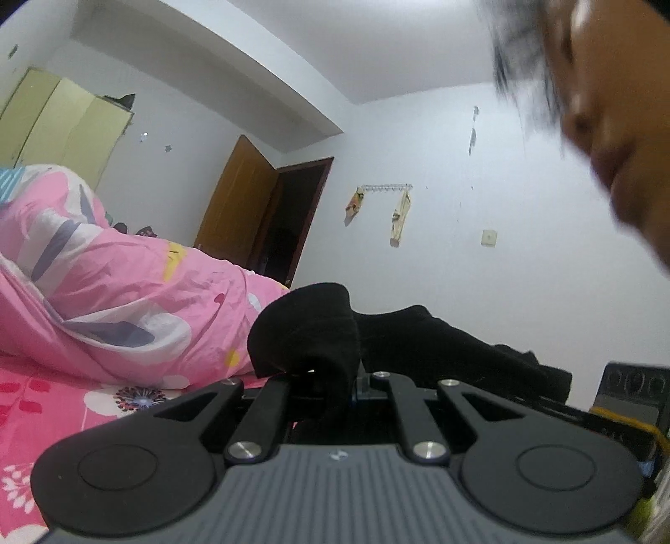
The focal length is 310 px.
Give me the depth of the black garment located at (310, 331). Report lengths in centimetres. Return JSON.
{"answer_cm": 10.6}
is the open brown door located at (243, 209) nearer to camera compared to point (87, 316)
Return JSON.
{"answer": false}
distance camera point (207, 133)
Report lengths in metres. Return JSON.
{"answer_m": 2.560}
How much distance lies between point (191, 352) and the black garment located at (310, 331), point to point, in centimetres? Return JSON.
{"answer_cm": 64.0}
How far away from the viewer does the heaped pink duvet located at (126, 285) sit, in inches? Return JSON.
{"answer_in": 20.9}
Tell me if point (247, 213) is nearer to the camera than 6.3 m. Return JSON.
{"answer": true}
